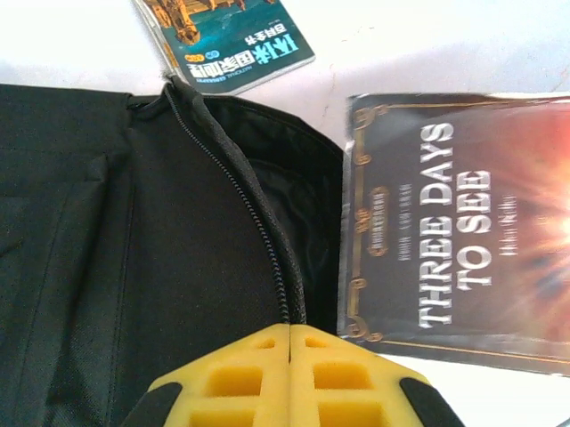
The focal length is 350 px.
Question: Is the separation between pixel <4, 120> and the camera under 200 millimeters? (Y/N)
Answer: N

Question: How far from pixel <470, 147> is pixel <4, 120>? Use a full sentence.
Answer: Measured in 3D, the distance from pixel <4, 120> to pixel <470, 147> is 400 millimeters.

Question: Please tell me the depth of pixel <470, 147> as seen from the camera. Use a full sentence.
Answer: Seen from the camera, pixel <470, 147> lies at a depth of 189 millimeters.

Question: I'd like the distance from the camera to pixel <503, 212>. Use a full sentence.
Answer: Pixel <503, 212> has a depth from the camera of 183 millimeters.

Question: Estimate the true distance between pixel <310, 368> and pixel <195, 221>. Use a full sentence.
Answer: The real-world distance between pixel <310, 368> and pixel <195, 221> is approximately 245 millimeters.

